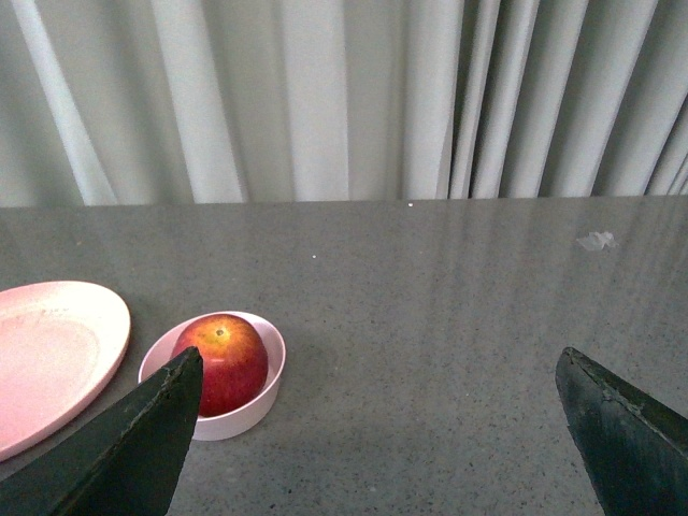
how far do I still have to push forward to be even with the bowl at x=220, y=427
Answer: 0.144 meters.
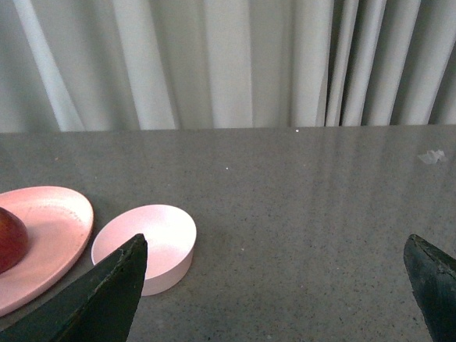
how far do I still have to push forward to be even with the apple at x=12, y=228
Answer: 0.215 meters.
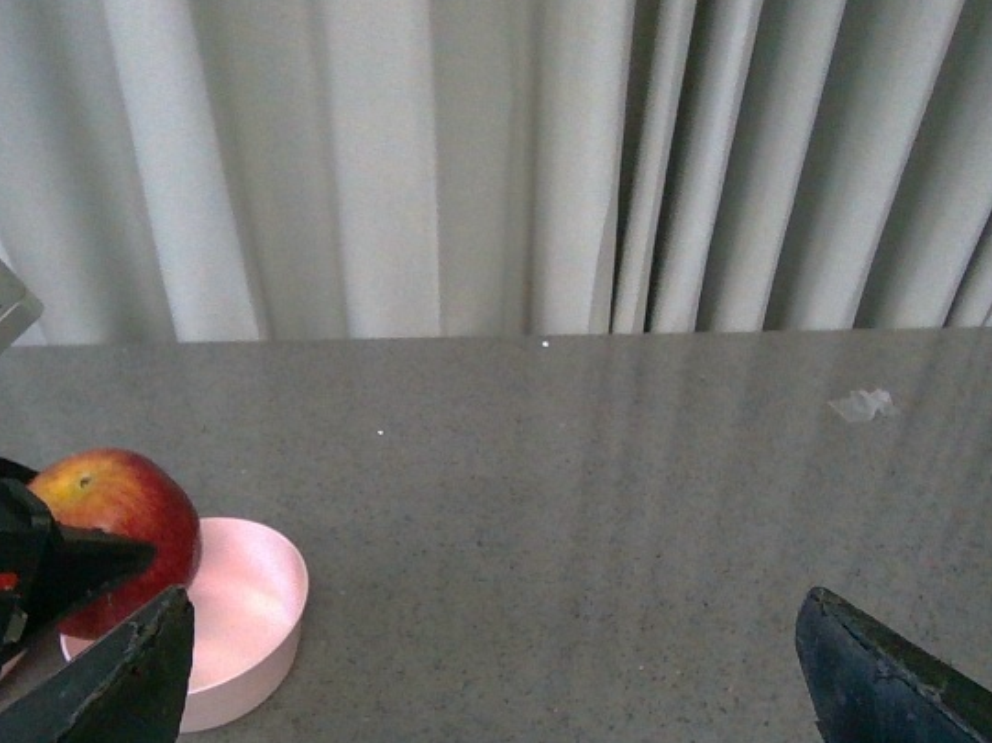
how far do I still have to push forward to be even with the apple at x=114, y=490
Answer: 0.191 meters.
